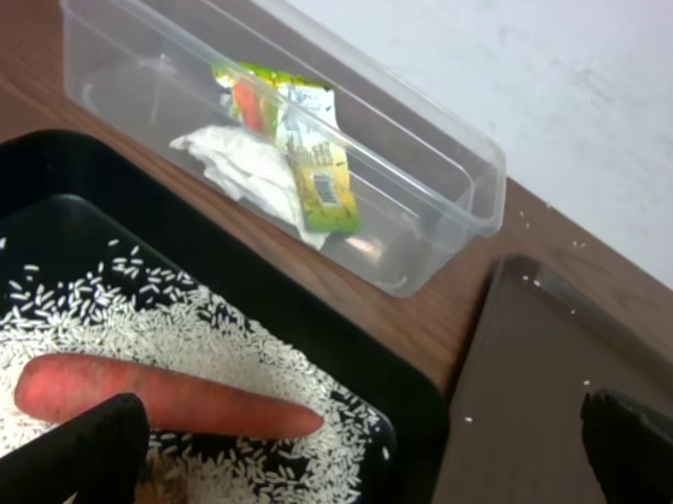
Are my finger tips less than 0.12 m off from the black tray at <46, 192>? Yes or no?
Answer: no
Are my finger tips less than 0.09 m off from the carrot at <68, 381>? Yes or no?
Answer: no
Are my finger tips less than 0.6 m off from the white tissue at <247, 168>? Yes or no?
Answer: yes
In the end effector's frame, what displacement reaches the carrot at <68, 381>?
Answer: left 0.120 m; down 0.056 m; forward 0.072 m
